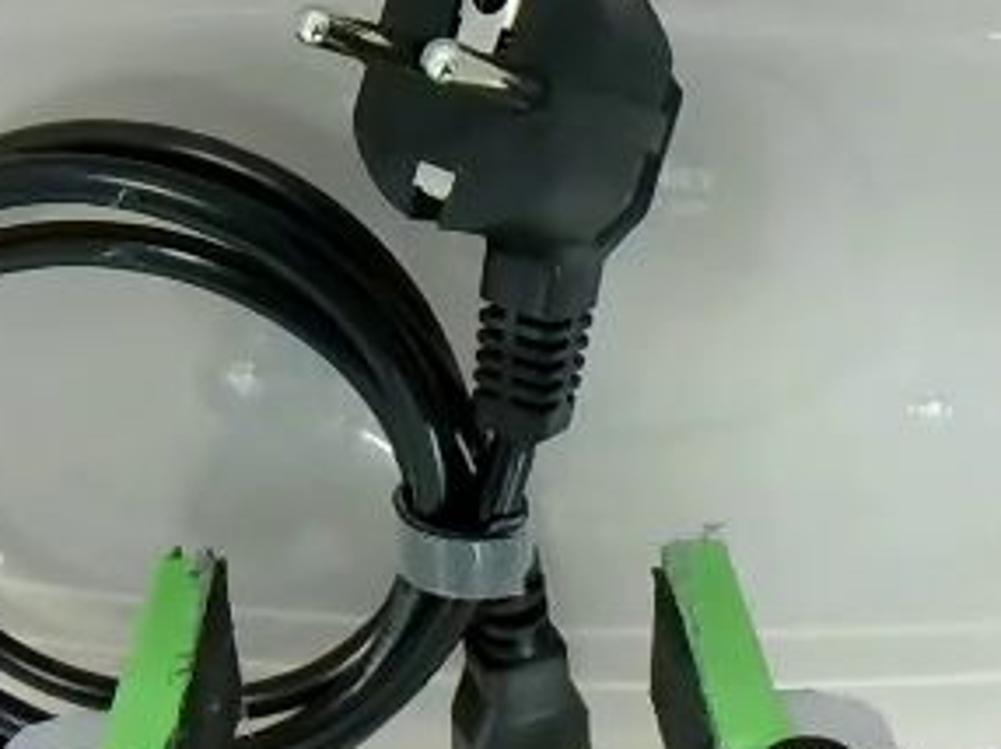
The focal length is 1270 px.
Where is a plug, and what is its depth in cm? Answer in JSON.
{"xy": [516, 92], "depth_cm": 14.1}
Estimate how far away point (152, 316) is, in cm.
19.8
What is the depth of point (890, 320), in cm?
19.9
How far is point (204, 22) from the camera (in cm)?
18.1
